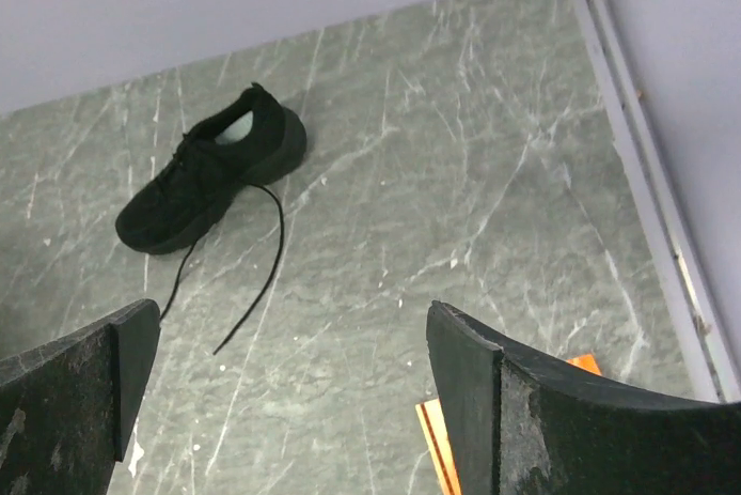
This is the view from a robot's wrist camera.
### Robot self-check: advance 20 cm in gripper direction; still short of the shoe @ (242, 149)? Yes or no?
Yes

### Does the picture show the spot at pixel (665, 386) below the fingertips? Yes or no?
Yes

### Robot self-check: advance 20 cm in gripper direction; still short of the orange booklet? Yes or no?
No

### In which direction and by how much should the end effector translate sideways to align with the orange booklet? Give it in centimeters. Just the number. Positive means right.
12.6

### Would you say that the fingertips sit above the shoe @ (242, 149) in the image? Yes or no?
No

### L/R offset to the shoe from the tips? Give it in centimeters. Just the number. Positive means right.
-7.6

